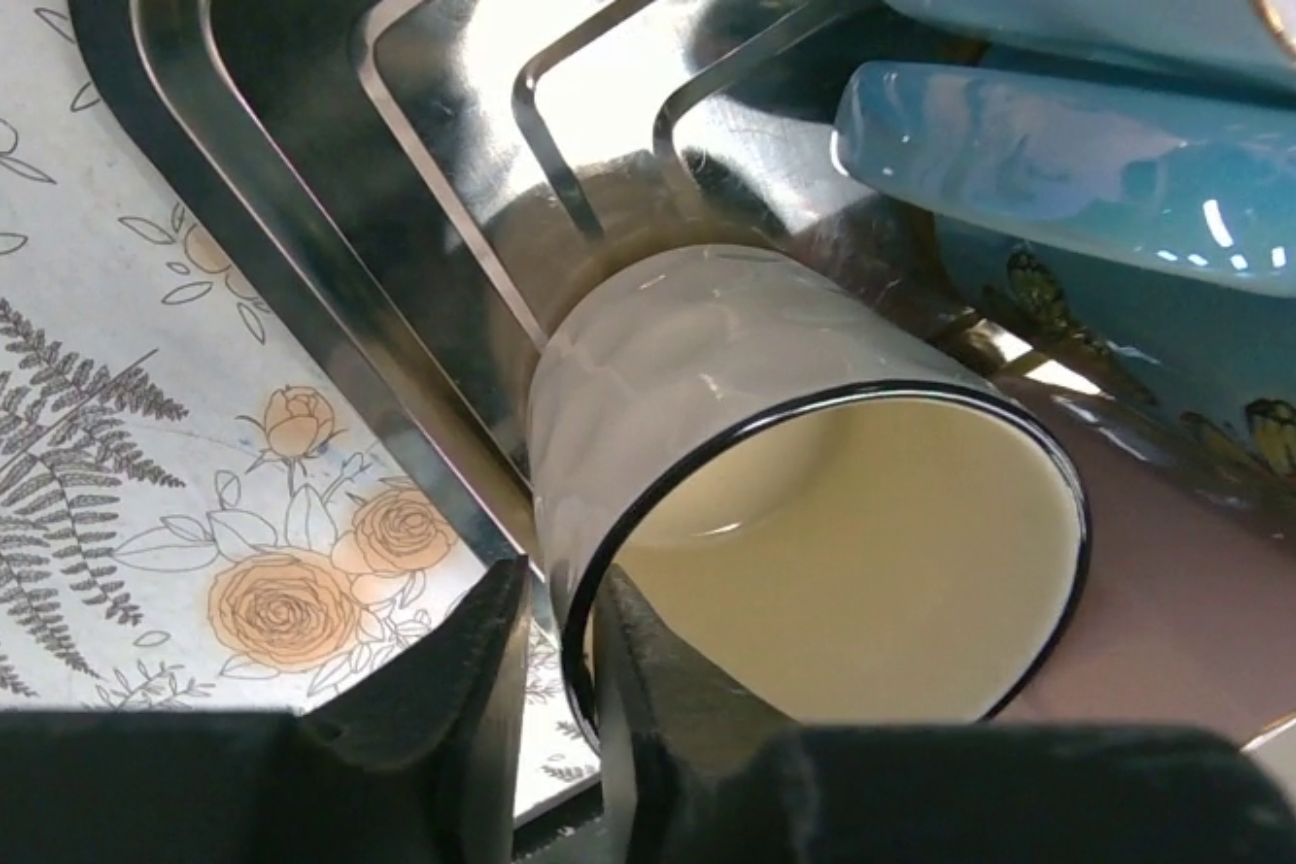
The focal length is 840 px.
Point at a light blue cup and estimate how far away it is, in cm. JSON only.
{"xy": [1209, 189], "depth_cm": 9.2}
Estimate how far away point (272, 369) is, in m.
0.190
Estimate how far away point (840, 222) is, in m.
0.193
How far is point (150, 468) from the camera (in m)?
0.197
